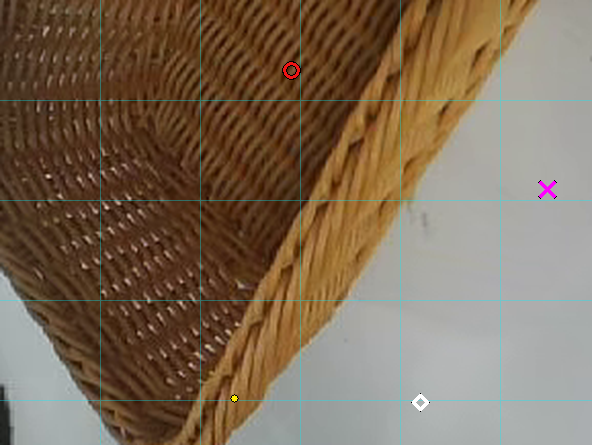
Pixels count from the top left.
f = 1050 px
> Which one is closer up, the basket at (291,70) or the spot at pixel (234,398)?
the spot at pixel (234,398)
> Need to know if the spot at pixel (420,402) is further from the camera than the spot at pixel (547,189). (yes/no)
yes
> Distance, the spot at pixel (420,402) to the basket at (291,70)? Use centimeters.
13.2 centimetres
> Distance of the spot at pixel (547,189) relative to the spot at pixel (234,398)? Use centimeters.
11.8 centimetres
